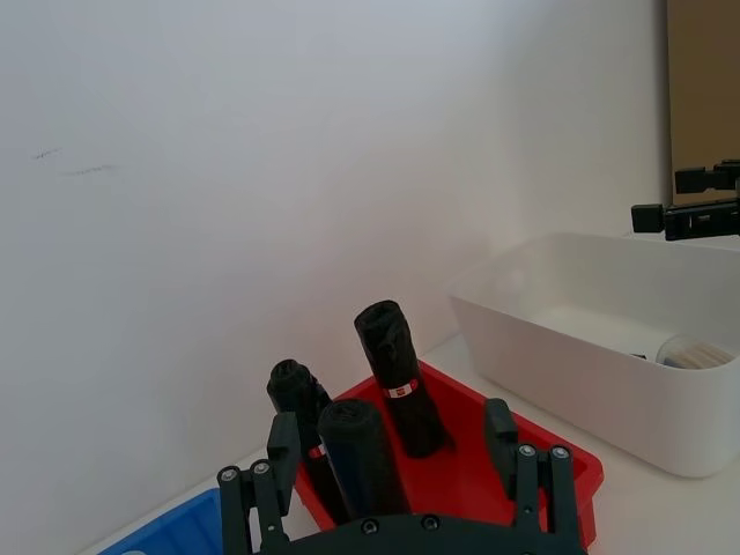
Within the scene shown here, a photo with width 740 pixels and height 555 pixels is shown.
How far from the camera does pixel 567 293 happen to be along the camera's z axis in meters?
0.604

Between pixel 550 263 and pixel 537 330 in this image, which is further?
pixel 550 263

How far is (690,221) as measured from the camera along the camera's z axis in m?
0.279

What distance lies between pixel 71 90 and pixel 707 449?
1.923 feet

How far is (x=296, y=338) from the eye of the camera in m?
0.533

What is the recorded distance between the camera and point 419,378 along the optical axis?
420 mm

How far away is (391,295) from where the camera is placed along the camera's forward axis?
1.930ft

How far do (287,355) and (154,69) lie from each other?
1.062 ft

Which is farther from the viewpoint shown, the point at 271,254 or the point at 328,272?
the point at 328,272

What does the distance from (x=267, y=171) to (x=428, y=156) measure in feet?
0.685

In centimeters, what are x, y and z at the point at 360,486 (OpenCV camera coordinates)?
(-0.7, 13.1, 27.7)

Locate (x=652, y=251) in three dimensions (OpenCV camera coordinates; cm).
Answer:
(30.2, -2.1, 48.7)

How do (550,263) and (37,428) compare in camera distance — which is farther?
(550,263)

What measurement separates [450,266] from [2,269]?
1.598ft

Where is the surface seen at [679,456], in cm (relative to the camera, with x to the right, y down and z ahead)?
(23.1, 14.0, 33.9)

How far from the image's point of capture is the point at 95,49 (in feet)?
1.310

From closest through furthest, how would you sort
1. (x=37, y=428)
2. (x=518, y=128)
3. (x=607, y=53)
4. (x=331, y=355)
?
(x=37, y=428) < (x=331, y=355) < (x=518, y=128) < (x=607, y=53)

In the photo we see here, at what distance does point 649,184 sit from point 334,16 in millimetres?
629

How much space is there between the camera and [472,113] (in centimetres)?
60.1

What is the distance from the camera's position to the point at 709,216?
0.895 feet

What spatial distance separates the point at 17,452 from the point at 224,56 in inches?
16.51

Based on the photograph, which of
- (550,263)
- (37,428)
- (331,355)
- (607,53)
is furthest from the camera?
(607,53)

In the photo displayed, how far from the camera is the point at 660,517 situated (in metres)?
0.331
